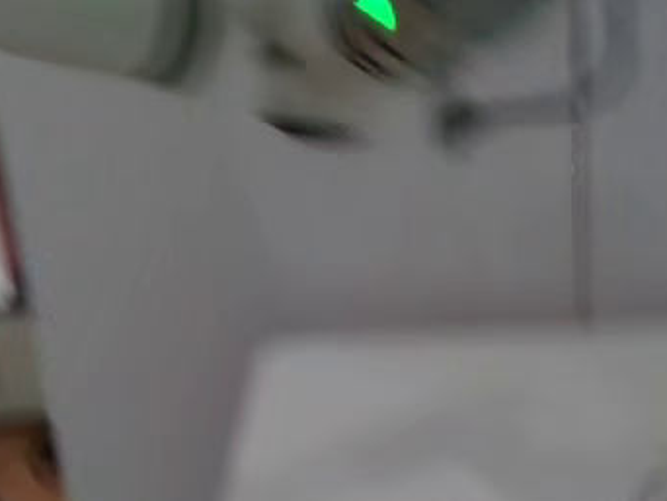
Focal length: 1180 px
pixel (98,166) depth value = 32.5 inches
sensor-to-pixel (84,402) distance = 35.3 inches
depth to pixel (139,110) = 31.8 inches
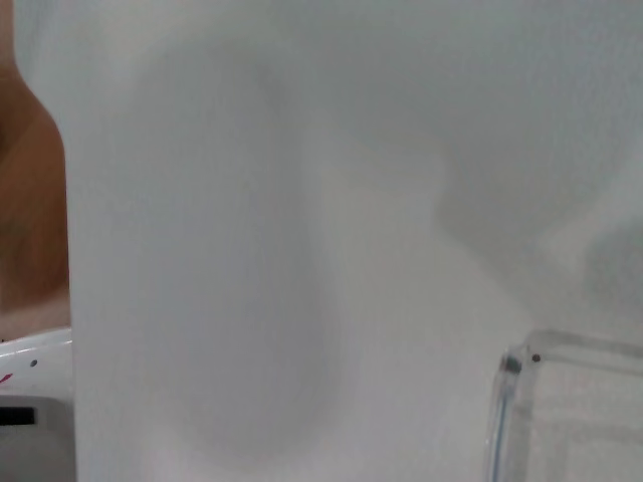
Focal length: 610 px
pixel (150,187) depth value = 10.7 inches
sensor-to-pixel (418,45) distance = 10.4 inches
depth to pixel (555,271) = 9.1 inches
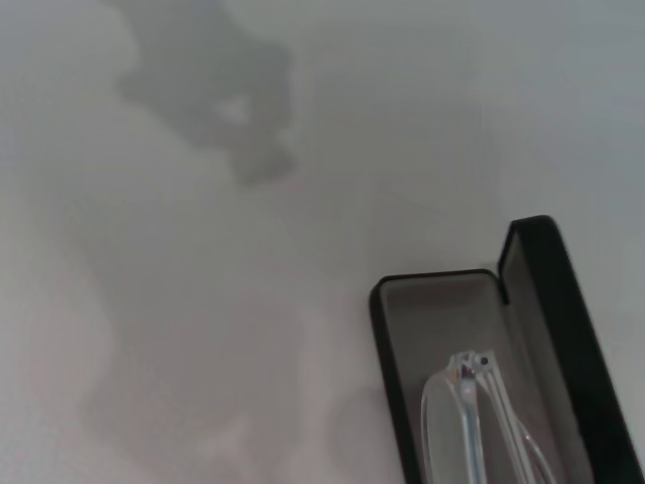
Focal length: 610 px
pixel (268,202) depth value = 12.4 inches
sensor-to-case lid near (548,292) distance = 9.1 inches
depth to pixel (459,243) = 12.8 inches
